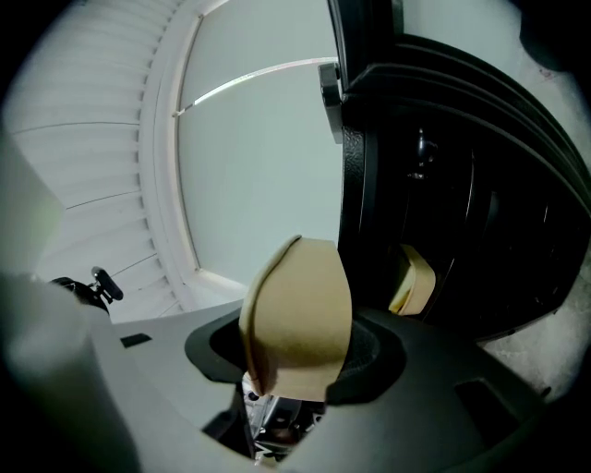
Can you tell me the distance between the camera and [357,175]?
12.3 centimetres

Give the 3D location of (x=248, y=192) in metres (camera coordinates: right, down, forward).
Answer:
(-0.338, -0.283, 0.928)

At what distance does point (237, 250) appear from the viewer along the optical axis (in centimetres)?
113.5

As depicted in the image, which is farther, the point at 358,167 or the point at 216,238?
the point at 216,238

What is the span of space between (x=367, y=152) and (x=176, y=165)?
164.1 cm

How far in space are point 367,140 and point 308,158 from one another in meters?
0.738

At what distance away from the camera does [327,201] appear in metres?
0.806

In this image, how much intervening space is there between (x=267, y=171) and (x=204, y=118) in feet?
2.592

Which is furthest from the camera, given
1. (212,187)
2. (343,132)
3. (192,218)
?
(192,218)

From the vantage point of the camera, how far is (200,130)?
873 millimetres

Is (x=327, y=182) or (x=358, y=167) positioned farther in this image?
(x=327, y=182)

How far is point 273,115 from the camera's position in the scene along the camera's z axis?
0.717m

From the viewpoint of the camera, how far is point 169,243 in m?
1.168

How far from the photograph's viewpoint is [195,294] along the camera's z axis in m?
1.359

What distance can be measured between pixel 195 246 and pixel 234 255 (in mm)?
587

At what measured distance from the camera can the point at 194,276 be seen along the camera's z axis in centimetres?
135.5

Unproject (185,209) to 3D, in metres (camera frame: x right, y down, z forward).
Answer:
(-1.148, -0.243, 1.197)

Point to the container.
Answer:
(300,318)
